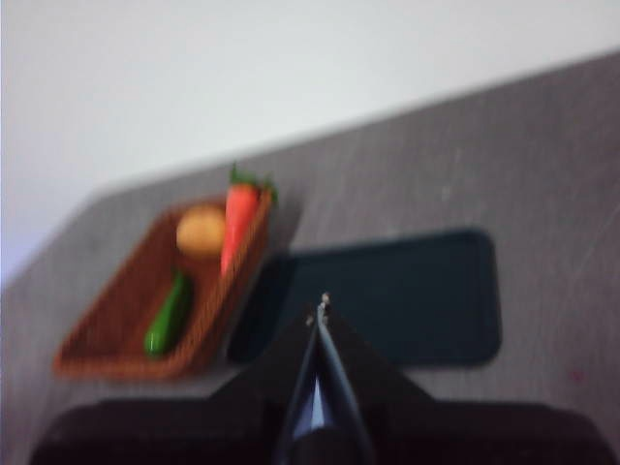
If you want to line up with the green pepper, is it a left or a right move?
The answer is left.
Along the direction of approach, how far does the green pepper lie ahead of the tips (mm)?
Approx. 305 millimeters.
